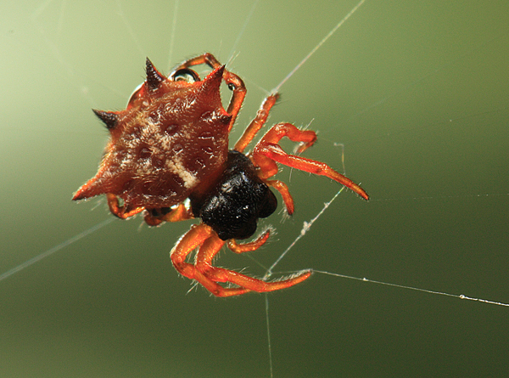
Report the depth value at point (277, 251). About 2.7 cm
How far is it from the spider at (200, 170) over to point (143, 173)? About 0.2 cm
Estimate how far from the lens the spider at (200, 170) is. About 1.9 cm
What's the depth to point (143, 173)? About 1.9 cm
Can you tell how far point (507, 228) is from the camera? About 2.1 cm
